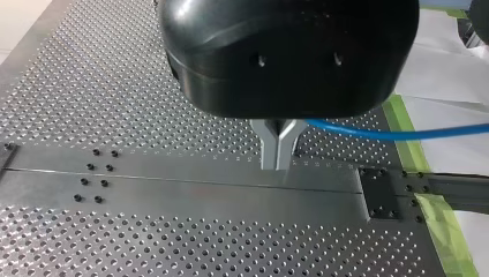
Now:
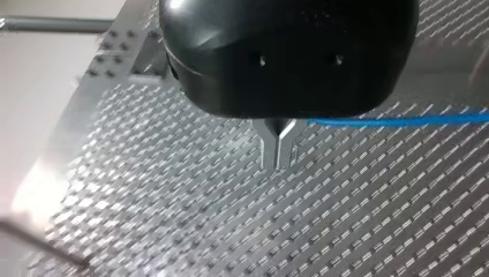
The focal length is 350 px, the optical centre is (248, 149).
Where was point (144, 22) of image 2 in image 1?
out of view
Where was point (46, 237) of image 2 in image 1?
out of view
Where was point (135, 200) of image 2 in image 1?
out of view
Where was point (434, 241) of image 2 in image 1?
out of view
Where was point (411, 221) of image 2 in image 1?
out of view
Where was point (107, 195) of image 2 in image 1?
out of view
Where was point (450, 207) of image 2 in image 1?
out of view
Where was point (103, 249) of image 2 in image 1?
out of view
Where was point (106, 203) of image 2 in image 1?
out of view
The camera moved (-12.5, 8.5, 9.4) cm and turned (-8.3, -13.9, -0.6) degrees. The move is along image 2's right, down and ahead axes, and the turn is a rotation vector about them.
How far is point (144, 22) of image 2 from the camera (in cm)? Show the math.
Same point in image 1: out of view, so can't triangulate
Depth ≈ 58.6 cm
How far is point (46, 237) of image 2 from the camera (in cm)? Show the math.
Same point in image 1: out of view, so can't triangulate
Depth ≈ 39.2 cm
